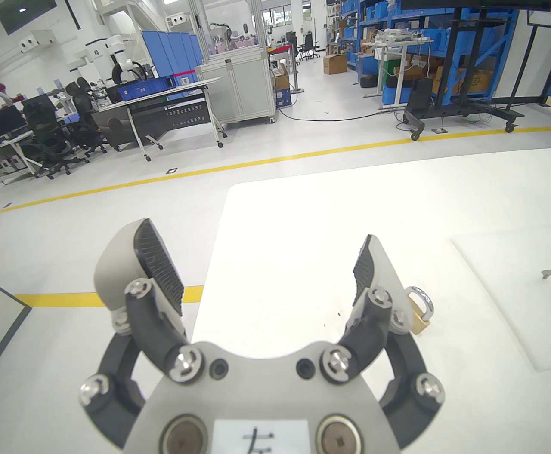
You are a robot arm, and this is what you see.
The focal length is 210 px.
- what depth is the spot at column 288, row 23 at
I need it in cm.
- About 579 centimetres
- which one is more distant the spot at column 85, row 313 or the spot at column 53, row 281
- The spot at column 53, row 281
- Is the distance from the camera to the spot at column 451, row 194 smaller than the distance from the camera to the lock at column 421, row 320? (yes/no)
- No
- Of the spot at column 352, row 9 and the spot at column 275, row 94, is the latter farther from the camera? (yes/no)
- No
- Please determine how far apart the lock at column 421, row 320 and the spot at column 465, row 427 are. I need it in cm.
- About 11 centimetres
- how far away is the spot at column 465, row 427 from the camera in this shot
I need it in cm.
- About 17 centimetres
